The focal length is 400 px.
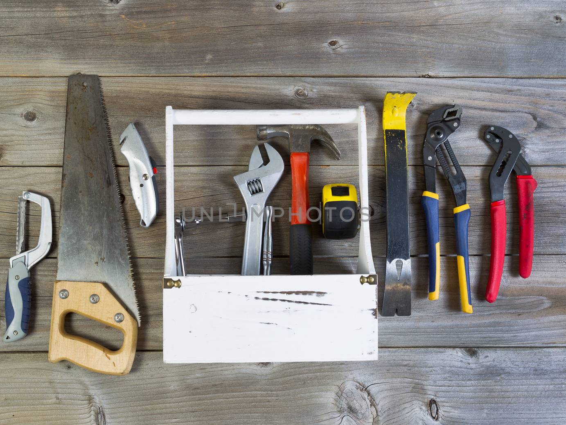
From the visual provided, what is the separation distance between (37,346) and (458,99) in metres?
1.08

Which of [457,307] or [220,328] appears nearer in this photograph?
[220,328]

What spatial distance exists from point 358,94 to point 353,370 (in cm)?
62

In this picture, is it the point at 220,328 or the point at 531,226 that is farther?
the point at 531,226

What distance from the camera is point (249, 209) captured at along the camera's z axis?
31.6 inches

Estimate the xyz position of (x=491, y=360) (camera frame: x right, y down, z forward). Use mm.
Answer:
(462, 327, 890)

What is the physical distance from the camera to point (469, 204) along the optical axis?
2.94ft

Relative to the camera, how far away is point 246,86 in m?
0.89

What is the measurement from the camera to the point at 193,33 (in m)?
0.89

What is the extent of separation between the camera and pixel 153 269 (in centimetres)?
87

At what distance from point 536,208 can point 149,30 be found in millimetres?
965

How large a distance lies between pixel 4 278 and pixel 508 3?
1299 millimetres

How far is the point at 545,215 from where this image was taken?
908 mm

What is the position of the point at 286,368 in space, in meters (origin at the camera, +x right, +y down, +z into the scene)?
(0.01, 0.34, 0.87)

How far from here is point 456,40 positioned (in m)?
0.91

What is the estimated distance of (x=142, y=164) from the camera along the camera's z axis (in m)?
0.84

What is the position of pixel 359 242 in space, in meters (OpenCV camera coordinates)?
(0.16, 0.06, 0.82)

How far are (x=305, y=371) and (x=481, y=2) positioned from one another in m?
0.93

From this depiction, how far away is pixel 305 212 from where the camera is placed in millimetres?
784

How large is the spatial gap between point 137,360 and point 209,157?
0.47m
